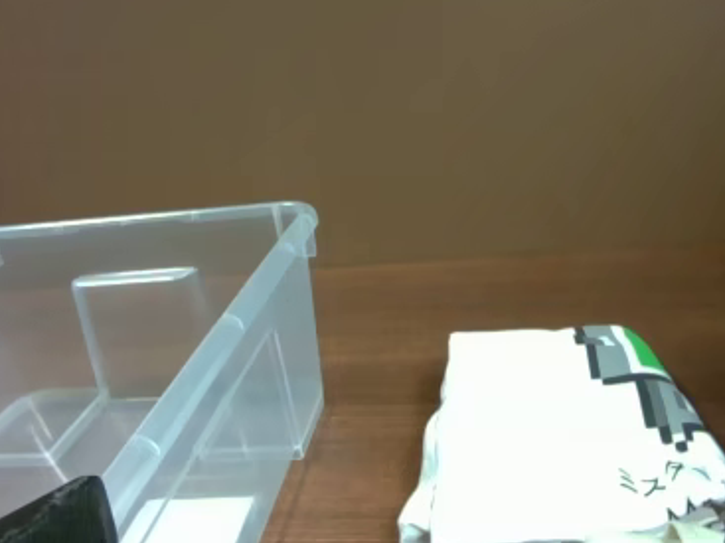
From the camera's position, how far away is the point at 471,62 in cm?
54.4

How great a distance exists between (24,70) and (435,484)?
1.803 ft

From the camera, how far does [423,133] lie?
22.87 inches

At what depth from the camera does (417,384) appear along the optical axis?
1.481 feet

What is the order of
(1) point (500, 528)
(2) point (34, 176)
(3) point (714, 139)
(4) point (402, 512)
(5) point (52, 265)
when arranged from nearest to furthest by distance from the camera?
(1) point (500, 528) → (4) point (402, 512) → (5) point (52, 265) → (3) point (714, 139) → (2) point (34, 176)

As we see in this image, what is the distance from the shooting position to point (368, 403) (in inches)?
17.30

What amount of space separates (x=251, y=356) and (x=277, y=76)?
13.78 inches

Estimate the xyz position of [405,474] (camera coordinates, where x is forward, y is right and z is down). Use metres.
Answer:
(0.370, 0.026, 0.118)

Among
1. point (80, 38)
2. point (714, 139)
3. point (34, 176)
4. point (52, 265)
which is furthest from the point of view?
point (34, 176)

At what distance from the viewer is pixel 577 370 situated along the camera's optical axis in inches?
14.94

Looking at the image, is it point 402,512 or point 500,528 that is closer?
point 500,528

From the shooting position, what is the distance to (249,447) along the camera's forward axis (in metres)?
0.336

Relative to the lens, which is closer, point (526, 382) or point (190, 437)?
point (190, 437)

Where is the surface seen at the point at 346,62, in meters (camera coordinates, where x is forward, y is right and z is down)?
(0.566, -0.012, -0.183)

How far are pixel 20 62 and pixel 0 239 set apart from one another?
23.4 cm

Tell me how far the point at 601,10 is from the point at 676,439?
0.360m

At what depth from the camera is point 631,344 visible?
1.292 ft

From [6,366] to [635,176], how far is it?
0.534 metres

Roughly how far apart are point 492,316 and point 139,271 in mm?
269

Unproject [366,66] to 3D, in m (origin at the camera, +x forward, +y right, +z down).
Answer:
(0.564, 0.006, -0.179)

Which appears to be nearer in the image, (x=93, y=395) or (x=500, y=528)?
(x=500, y=528)

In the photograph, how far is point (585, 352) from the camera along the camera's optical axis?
394 mm

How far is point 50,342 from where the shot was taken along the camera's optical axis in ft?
1.644
